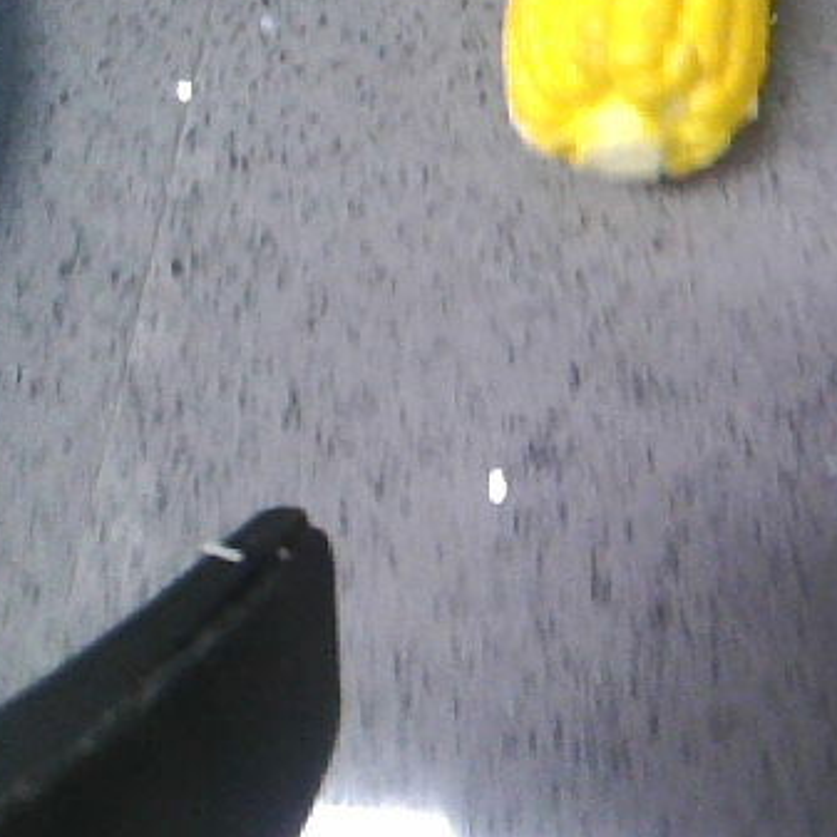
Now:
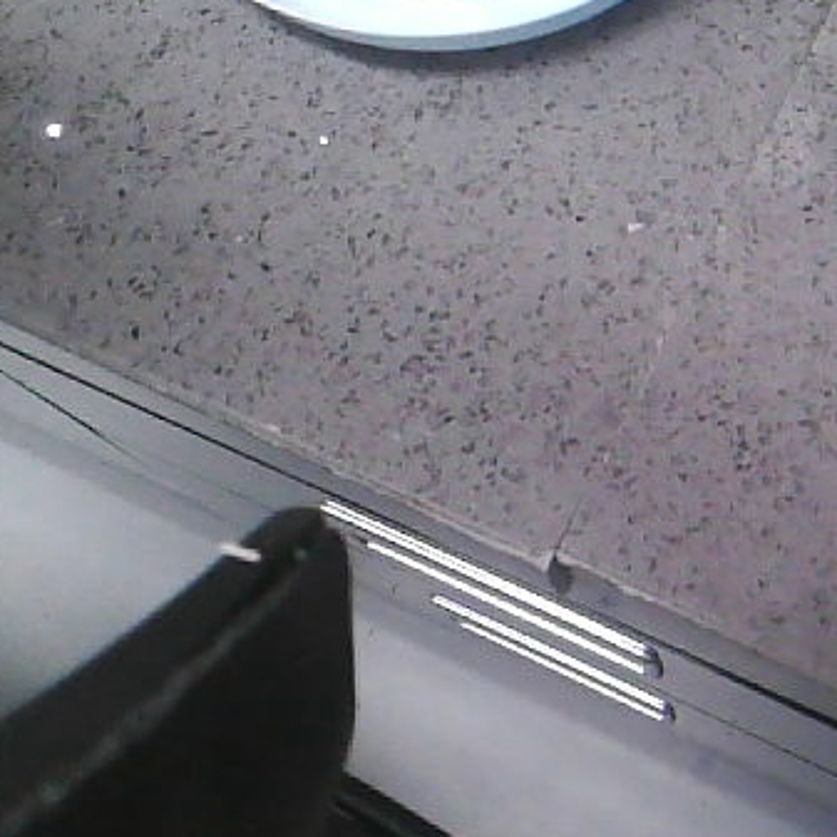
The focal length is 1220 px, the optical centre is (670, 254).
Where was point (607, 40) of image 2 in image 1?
out of view
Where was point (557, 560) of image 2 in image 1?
out of view
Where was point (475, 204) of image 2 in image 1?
out of view
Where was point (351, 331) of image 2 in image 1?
out of view
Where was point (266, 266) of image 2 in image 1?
out of view
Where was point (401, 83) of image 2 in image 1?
out of view
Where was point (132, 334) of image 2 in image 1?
out of view
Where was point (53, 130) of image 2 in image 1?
out of view
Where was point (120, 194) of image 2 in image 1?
out of view
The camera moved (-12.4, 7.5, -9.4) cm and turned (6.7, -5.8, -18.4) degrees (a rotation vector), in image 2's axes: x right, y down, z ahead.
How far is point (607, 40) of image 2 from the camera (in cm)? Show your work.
Match in image 1: out of view, so can't triangulate
Depth ≈ 34.1 cm
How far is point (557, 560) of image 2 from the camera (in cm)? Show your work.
Match in image 1: out of view, so can't triangulate
Depth ≈ 28.0 cm
